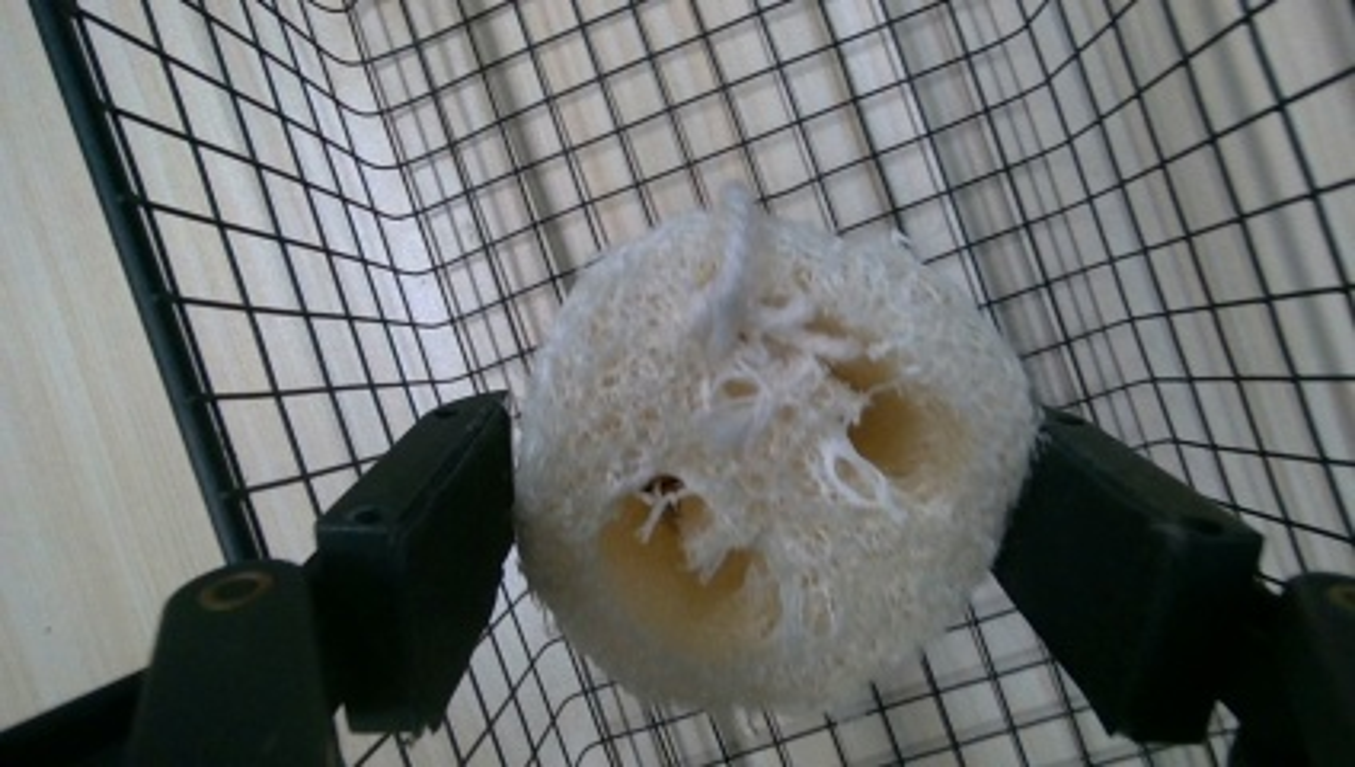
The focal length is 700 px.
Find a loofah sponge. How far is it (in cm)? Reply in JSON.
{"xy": [778, 407], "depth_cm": 6.7}
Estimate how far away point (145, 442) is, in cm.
17.4
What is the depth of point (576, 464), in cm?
6.8
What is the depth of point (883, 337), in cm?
6.5
